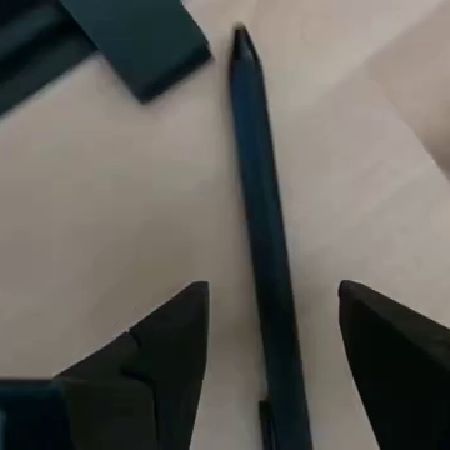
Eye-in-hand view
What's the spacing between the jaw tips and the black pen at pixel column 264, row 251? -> Around 0.5 inches to the black pen at pixel column 264, row 251.
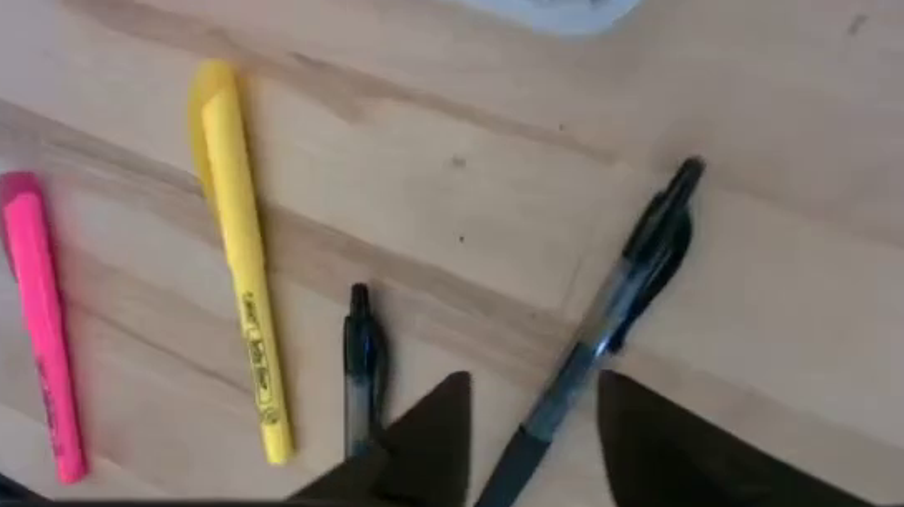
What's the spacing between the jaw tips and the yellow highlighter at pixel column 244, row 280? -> Around 4.5 inches to the yellow highlighter at pixel column 244, row 280.
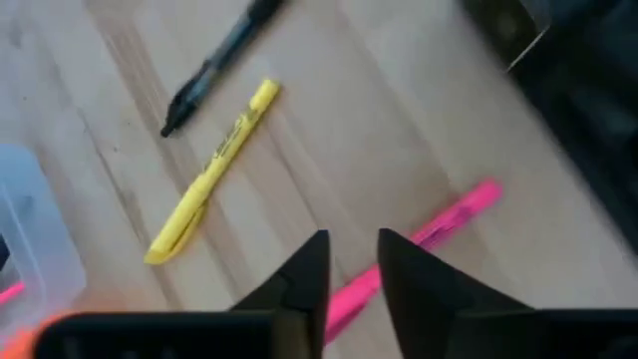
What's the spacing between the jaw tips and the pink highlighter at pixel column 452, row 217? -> Around 2.6 inches to the pink highlighter at pixel column 452, row 217.
